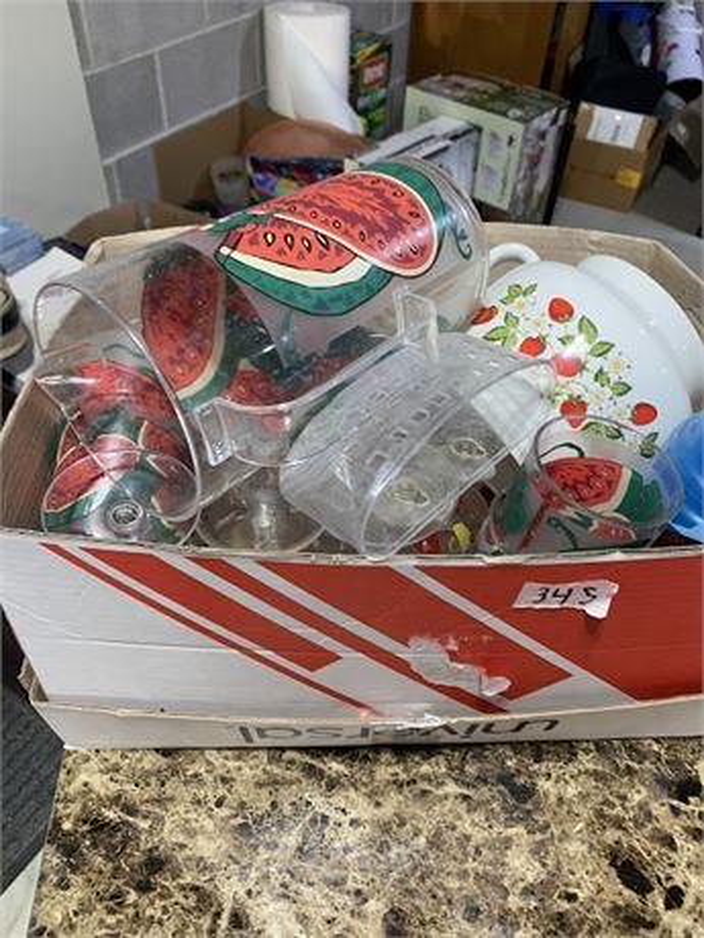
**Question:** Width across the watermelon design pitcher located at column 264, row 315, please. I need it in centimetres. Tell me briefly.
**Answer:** I'd estimate 11.2 cm.

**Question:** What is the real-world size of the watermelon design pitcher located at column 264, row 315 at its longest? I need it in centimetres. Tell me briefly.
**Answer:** I'd put the watermelon design pitcher located at column 264, row 315 at 24.0 cm.

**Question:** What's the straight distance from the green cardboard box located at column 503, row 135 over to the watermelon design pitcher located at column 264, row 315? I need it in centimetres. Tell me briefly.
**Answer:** They're about 86.2 cm apart.

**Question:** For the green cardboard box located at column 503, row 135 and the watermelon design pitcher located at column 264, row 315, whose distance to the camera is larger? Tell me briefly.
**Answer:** The green cardboard box is farther.

